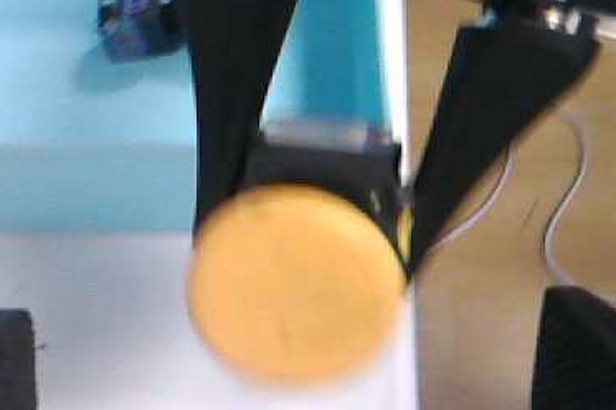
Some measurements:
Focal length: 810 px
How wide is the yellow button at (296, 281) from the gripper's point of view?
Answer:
About 4.3 centimetres, judging by the image.
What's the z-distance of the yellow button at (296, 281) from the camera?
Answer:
The yellow button at (296, 281) sits about 15.8 centimetres away.
